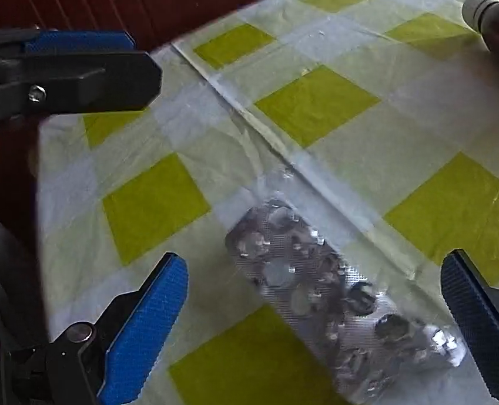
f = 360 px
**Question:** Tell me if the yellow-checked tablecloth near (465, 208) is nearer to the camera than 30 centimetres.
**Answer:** yep

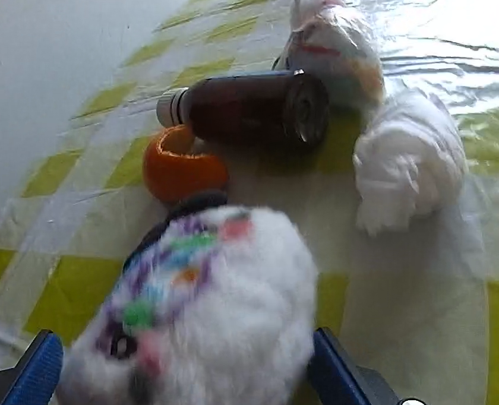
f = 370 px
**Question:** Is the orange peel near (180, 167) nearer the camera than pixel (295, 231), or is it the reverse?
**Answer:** pixel (295, 231)

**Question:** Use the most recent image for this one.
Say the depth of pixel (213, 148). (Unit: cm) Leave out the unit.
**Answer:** 21.9

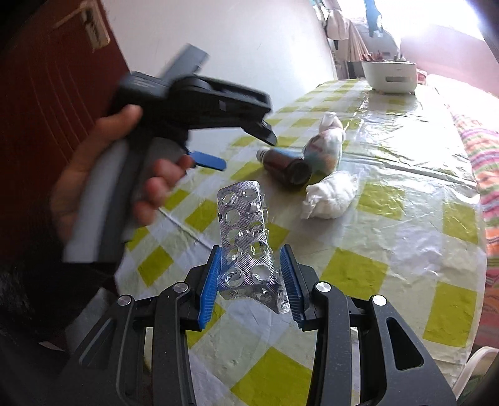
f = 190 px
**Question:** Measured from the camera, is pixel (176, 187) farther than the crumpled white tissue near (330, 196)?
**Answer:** yep

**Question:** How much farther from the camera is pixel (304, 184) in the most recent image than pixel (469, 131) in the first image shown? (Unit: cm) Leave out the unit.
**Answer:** 9.8

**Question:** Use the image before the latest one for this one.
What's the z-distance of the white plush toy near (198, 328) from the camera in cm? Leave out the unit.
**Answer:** 7.9

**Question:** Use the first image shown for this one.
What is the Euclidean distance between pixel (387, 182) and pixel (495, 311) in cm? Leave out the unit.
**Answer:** 8.9

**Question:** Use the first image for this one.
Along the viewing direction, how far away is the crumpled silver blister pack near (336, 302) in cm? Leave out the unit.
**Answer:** 10.9

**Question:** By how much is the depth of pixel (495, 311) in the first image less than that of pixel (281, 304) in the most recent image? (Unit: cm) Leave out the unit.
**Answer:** 3.7

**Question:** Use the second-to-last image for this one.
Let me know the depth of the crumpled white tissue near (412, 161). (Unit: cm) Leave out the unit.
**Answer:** 11.0

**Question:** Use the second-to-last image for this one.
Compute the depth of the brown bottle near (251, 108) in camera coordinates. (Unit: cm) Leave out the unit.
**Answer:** 17.2

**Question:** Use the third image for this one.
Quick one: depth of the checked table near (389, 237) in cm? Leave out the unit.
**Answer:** 15.4

